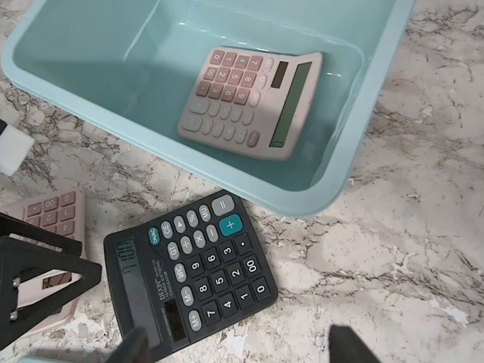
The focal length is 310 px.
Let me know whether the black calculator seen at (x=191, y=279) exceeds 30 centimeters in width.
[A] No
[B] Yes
A
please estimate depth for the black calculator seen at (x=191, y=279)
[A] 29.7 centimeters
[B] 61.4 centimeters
A
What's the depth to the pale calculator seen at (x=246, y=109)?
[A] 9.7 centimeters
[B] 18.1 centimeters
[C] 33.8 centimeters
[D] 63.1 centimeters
C
